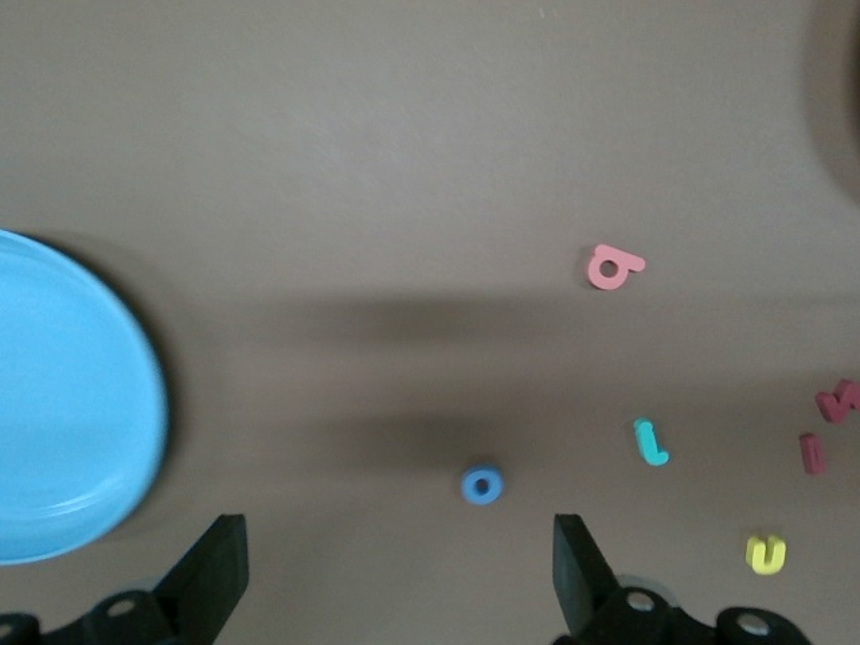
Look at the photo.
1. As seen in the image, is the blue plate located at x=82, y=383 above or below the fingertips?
above
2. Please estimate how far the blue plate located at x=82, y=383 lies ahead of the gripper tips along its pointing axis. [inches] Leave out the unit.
5.6
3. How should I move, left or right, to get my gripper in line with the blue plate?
left
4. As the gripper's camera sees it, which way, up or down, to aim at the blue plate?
up
